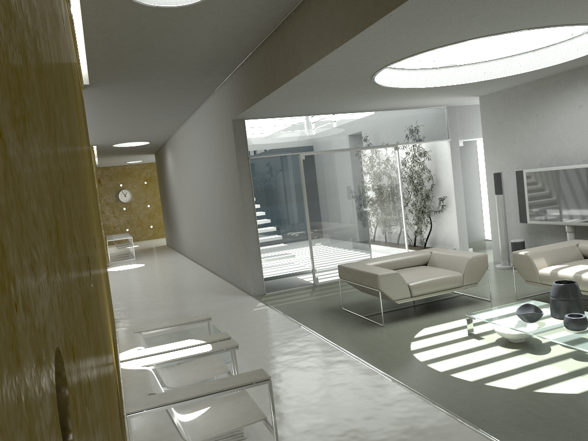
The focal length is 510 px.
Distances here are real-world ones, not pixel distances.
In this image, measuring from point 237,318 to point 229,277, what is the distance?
272cm

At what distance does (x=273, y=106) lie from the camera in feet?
22.4

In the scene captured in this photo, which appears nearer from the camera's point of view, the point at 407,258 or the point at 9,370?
the point at 9,370

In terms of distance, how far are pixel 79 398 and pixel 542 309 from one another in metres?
4.94

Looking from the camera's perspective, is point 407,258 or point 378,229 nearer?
point 407,258

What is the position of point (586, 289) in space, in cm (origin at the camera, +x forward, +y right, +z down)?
(500, 288, 68)

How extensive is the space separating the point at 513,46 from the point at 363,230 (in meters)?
3.56

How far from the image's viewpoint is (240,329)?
6.02 m

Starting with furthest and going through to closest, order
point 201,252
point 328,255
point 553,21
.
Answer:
point 201,252
point 328,255
point 553,21

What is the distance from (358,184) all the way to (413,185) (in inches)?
83.3

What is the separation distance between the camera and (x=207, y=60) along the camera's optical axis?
638 centimetres

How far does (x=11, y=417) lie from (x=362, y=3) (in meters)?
3.94

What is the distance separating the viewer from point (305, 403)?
3.78 meters

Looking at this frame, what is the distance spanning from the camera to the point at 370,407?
142 inches

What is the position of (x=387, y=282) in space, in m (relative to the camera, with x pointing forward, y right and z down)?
(5.48, 1.00, 0.66)

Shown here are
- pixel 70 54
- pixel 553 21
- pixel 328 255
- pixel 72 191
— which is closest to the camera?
pixel 72 191

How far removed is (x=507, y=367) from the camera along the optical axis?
4023 mm

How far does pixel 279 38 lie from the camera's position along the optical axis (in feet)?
17.6

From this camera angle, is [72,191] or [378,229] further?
[378,229]

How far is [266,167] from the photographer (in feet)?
25.8

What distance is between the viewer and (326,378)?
4235 mm

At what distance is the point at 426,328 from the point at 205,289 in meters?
4.60

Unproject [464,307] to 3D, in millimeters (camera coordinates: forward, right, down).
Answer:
(5876, 1965, 1004)
